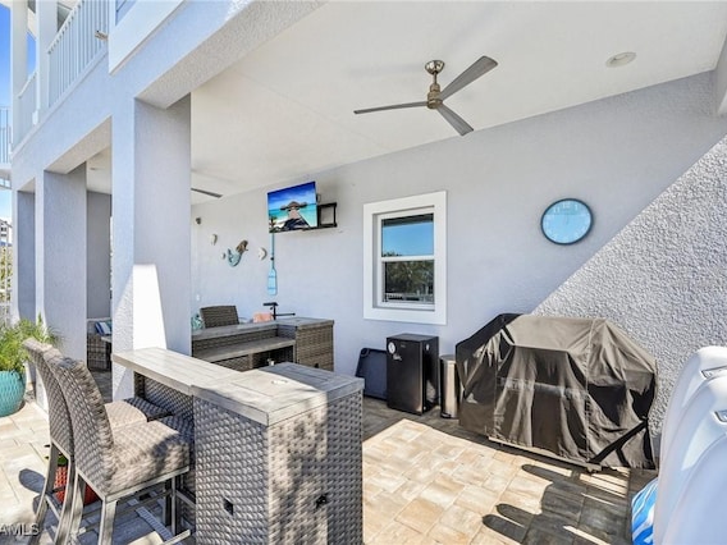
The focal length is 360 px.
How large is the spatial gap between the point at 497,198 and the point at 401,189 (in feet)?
3.89

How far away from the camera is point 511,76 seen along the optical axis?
9.46 ft

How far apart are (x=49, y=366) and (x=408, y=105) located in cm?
273

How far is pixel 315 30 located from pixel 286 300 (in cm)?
402

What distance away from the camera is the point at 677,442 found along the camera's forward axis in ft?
4.13

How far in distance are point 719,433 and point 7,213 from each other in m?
11.0

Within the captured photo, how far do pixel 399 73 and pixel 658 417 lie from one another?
11.4 ft

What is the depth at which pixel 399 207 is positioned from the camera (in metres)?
4.51

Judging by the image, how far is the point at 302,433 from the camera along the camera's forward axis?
1.50 m

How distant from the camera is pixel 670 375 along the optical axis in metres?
2.95

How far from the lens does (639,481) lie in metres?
2.66

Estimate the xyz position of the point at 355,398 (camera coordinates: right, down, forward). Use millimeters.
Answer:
(-39, 596, 1727)

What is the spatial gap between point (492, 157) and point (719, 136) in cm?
172

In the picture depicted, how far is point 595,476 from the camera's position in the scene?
8.95ft

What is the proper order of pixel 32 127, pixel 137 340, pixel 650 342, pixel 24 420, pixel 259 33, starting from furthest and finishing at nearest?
1. pixel 32 127
2. pixel 24 420
3. pixel 650 342
4. pixel 137 340
5. pixel 259 33

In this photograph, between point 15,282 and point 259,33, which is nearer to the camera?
point 259,33

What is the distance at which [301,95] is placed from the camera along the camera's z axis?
318 centimetres

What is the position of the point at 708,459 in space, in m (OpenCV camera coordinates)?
(0.86, 0.47, 0.91)

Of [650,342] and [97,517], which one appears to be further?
[650,342]

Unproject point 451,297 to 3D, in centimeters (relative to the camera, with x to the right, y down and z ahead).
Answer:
(99, 28, 412)

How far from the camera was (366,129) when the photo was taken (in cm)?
392

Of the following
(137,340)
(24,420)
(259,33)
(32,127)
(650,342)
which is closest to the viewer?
(259,33)
